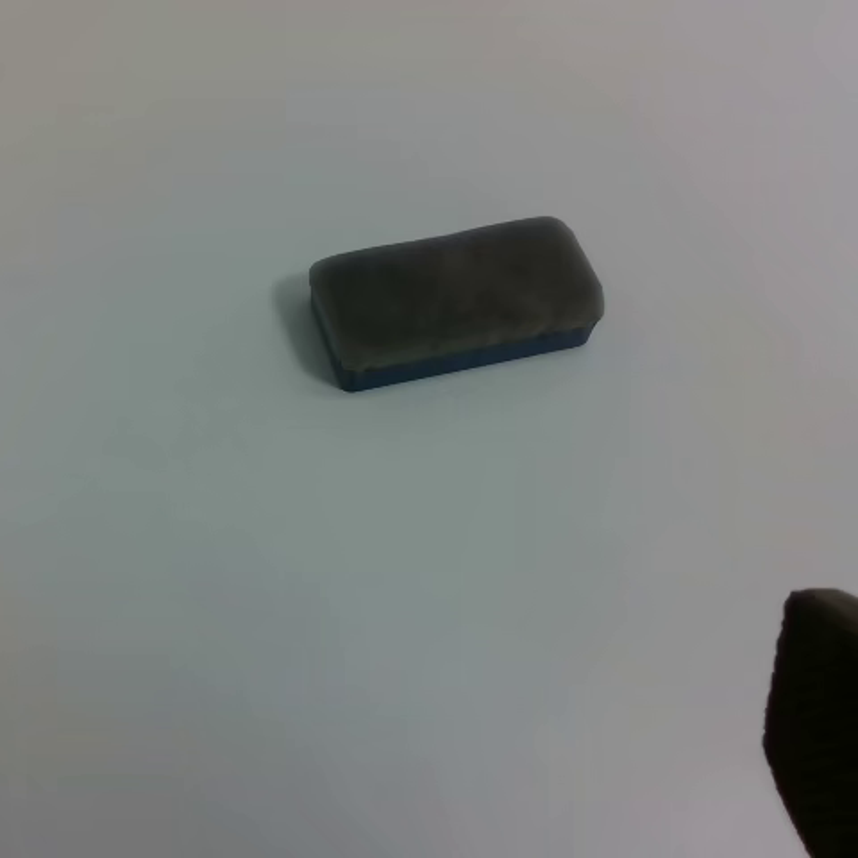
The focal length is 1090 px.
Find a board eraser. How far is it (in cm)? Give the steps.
Position in the image: (497, 294)
Edge pixels: (321, 328), (592, 273)
Size in pixels = sqrt((592 - 321)^2 + (328 - 273)^2) = 277 px
Physical size: about 11.5 cm
Distance = focal length * physical size / size in pixels = 1090 * 11.5 / 277 = 45.3 cm
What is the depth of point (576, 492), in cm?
41.2
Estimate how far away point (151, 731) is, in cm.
35.5
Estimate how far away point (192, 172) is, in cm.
49.0
